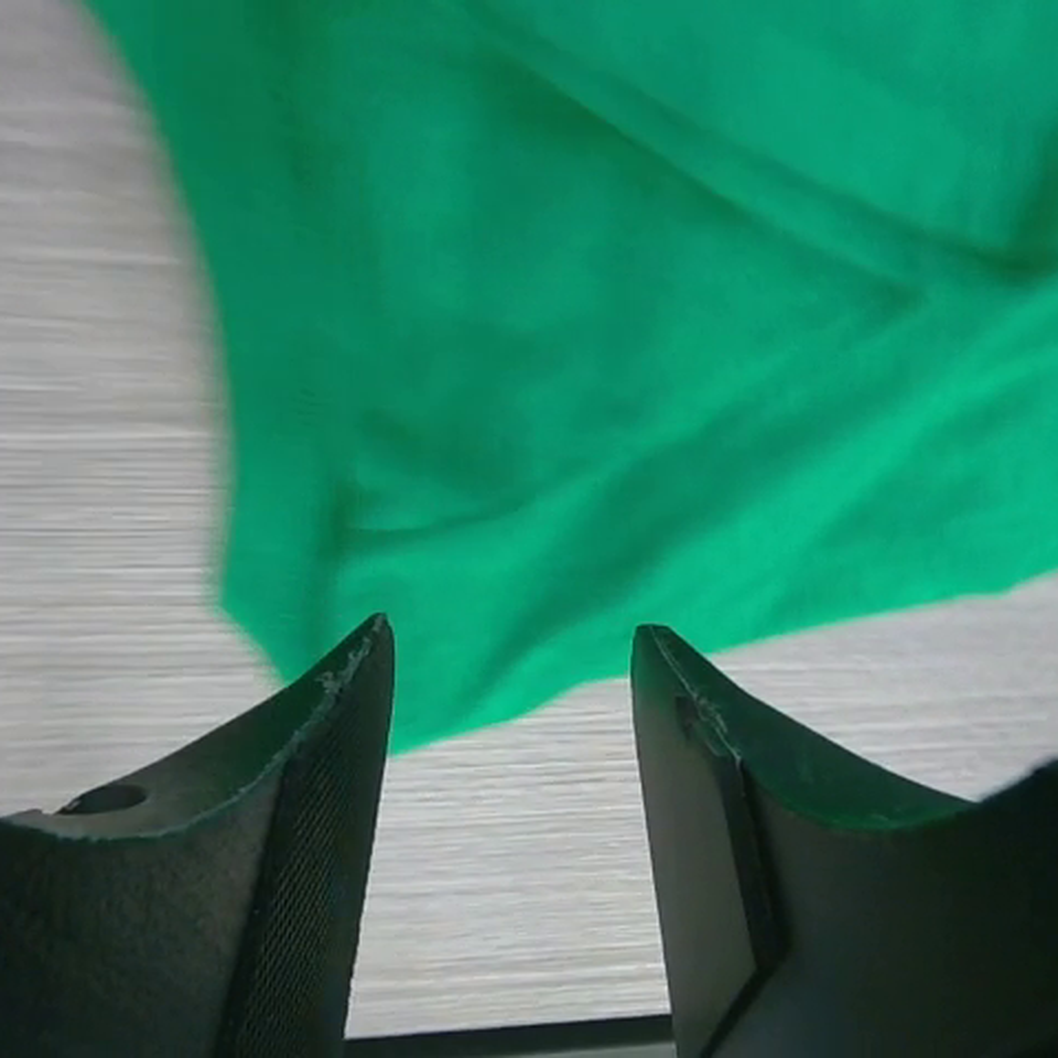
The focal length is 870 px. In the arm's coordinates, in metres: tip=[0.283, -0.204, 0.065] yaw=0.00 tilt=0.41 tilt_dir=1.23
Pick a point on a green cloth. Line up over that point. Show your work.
Green cloth: at (735, 320)
Going straight down, the gripper lands at: (486, 508)
Offset right in the image ~ 0.053 m
Offset up in the image ~ 0.041 m
Image right, in the arm's axes = (cos(yaw), sin(yaw)) = (cos(0.00), sin(0.00)) = (1.000, 0.000)
Image up, in the arm's axes = (-sin(yaw), cos(yaw)) = (0.000, 1.000)
Move = offset right * image right + offset up * image up = 0.053 * (1.000, 0.000) + 0.041 * (0.000, 1.000) = (0.053, 0.041) m
Target = tip + move = (0.283, -0.204) + (0.053, 0.041) = (0.336, -0.163) m
Length of the move = sqrt(0.053**2 + 0.041**2) = 0.067 m
Lined up before the move (within 0.02 m)? 0.067 >= 0.02, so no
